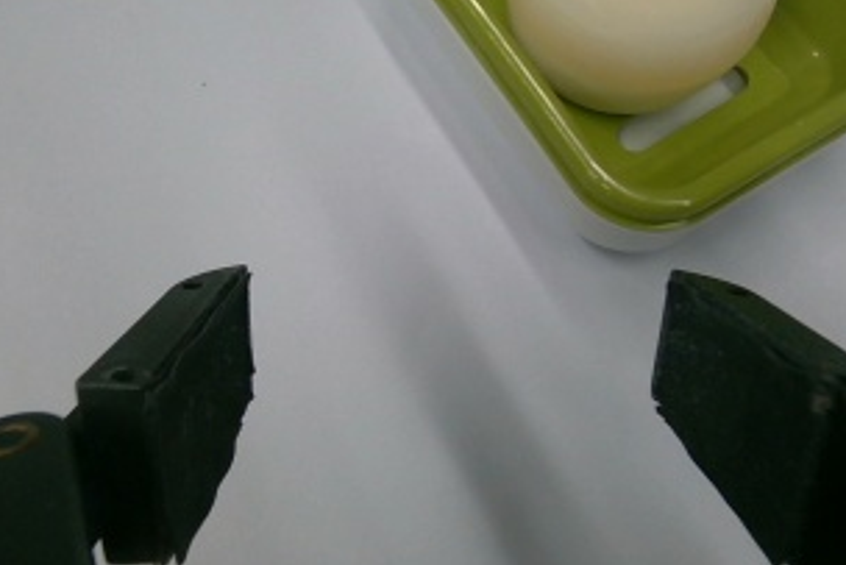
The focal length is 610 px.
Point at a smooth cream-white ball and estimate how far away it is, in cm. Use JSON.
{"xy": [644, 1], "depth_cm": 13.6}
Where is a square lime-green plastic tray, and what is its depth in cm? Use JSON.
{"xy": [827, 68], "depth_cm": 16.0}
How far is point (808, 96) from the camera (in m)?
0.162
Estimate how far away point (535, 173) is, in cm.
17.9
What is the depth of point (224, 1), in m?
0.207
